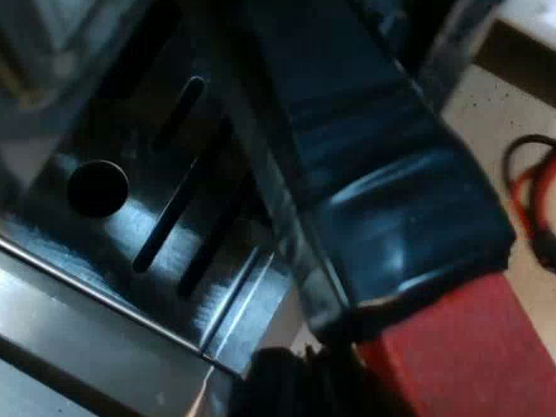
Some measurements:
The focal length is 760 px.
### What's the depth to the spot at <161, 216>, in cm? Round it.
24 cm

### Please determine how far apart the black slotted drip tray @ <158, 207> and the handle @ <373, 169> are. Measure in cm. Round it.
15 cm

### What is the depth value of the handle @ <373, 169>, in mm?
96 mm

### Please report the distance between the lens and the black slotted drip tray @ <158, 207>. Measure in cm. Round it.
24 cm

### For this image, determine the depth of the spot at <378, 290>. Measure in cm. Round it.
9 cm

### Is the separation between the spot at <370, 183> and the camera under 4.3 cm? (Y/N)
N

